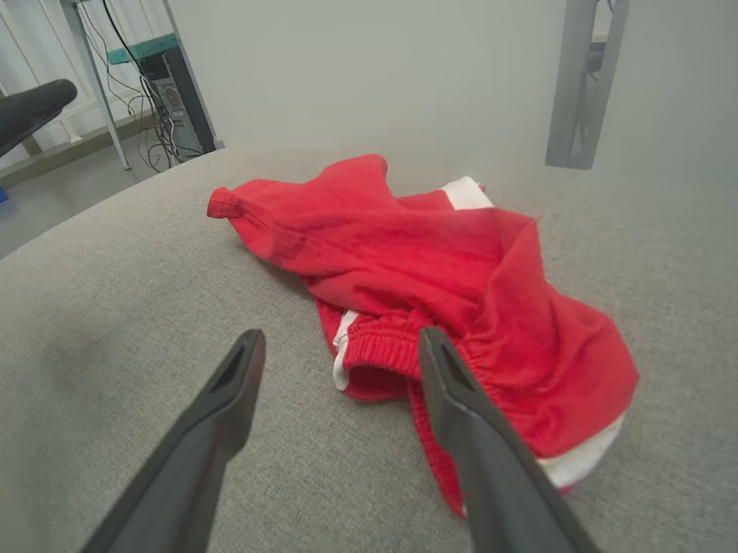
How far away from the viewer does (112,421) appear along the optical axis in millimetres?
211

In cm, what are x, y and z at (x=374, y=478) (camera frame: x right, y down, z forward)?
(0.3, 8.7, 15.7)

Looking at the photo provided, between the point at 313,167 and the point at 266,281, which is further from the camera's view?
the point at 313,167

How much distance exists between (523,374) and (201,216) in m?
0.35

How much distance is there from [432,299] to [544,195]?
21.0 centimetres

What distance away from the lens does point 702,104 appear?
519 mm

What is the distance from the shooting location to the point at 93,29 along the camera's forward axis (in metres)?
1.56

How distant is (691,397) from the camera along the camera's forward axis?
16.1 centimetres

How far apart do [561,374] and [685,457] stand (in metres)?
0.07

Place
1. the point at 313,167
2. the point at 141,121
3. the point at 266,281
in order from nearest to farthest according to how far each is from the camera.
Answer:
the point at 266,281 < the point at 313,167 < the point at 141,121

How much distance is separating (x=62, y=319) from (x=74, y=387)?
0.09 metres

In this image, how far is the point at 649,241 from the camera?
0.822ft

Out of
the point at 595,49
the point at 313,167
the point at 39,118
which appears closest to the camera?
the point at 39,118

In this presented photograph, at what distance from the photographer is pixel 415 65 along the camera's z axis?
0.70 meters

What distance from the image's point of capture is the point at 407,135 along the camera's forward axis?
78.4 cm

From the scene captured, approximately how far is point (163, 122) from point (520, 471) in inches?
79.74

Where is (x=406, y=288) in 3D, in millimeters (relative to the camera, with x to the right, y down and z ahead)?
(16, 5, 170)

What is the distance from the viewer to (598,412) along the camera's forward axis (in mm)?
123

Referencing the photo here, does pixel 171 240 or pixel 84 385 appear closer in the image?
pixel 84 385

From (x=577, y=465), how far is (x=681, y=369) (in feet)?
0.29

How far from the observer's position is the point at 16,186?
1816 millimetres

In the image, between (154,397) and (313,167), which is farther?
(313,167)

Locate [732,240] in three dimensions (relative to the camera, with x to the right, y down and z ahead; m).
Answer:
(0.222, -0.022, 0.244)
